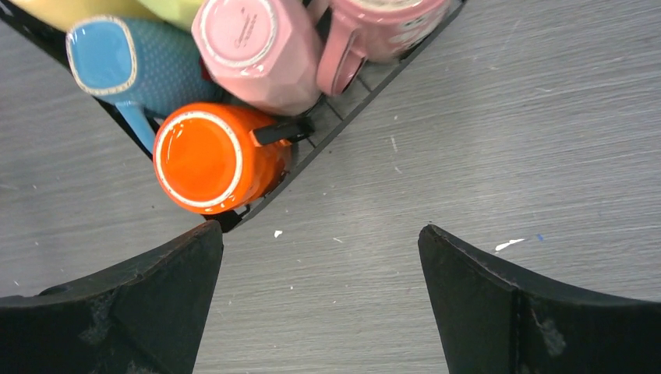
Hand placement for shoving the light blue cup at <134, 56> away from the gripper: left or right side of it, from the camera's view? -> Right
If the light blue cup at <134, 56> is towed to the left on screen, is it being pulled toward the pink cup at <256, 37>? -> No
